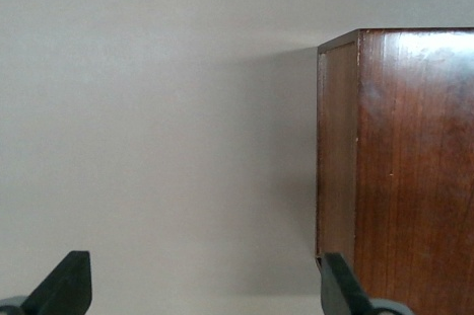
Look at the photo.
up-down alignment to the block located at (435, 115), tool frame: 50 millimeters up
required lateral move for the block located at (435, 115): right
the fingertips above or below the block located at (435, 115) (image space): below
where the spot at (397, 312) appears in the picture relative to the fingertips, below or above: below
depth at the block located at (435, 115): 402 millimeters
